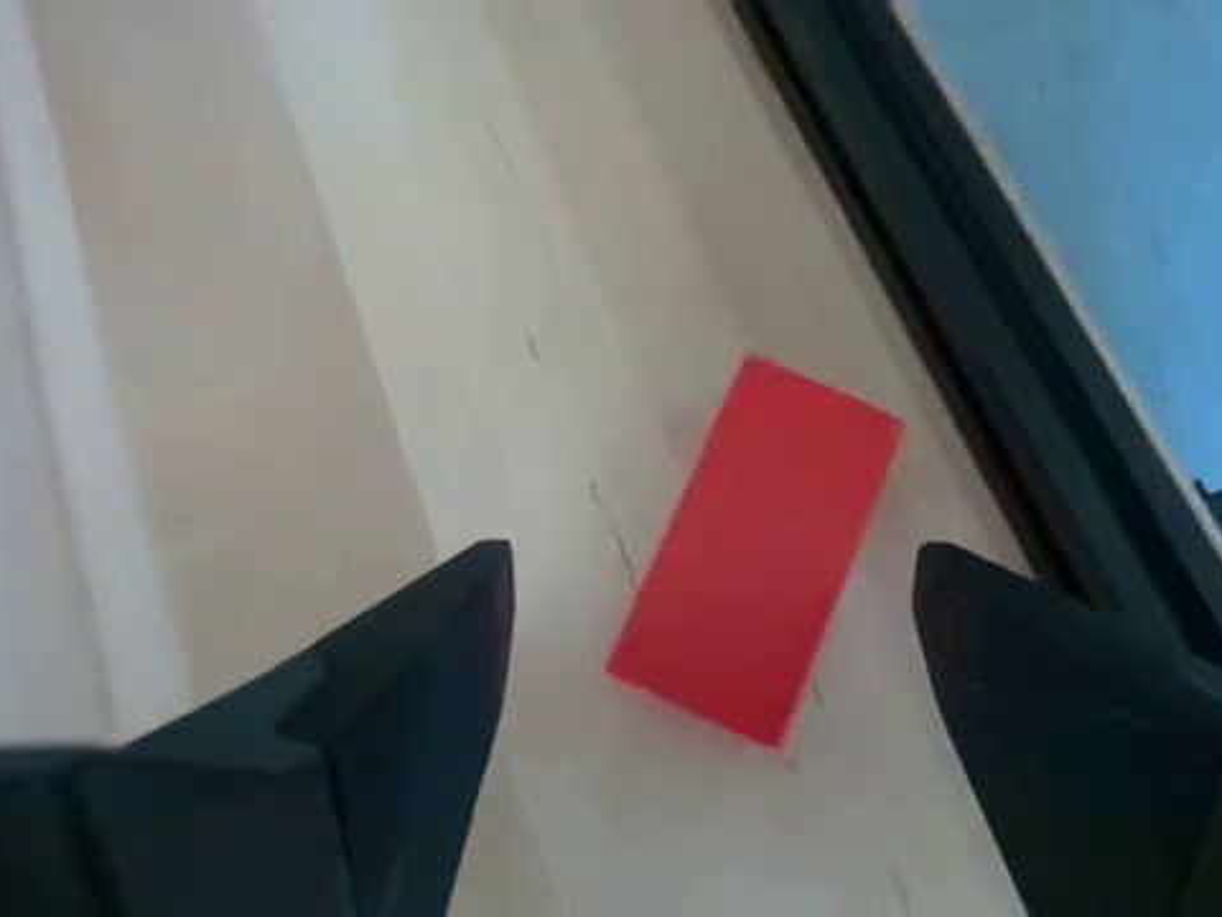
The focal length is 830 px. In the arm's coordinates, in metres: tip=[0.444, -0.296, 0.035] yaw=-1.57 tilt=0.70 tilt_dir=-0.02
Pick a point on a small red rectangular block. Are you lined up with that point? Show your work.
Small red rectangular block: pixel (770, 526)
Going straight down, the gripper lands at: (702, 616)
Gap right in the image ~ 0.011 m
Gap up in the image ~ 0.015 m
Image right, in the arm's axes = (cos(yaw), sin(yaw)) = (cos(-1.57), sin(-1.57)) = (0.001, -1.000)
Image up, in the arm's axes = (-sin(yaw), cos(yaw)) = (1.000, 0.001)
Move = gap right * image right + gap up * image up = 0.011 * (0.001, -1.000) + 0.015 * (1.000, 0.001) = (0.015, -0.011) m
Goal = tip + move = (0.444, -0.296) + (0.015, -0.011) = (0.459, -0.307) m
Length of the move = sqrt(0.015**2 + (-0.011)**2) = 0.019 m
Lined up (within 0.02 m)? 0.019 < 0.02, so yes
